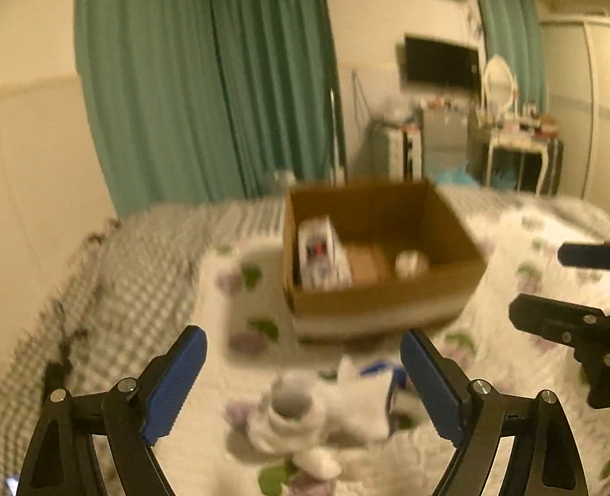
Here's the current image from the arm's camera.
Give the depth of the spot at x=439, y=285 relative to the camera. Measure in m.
Around 0.2 m

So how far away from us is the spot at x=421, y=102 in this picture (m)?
Around 1.7 m

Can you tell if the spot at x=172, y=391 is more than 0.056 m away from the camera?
Yes

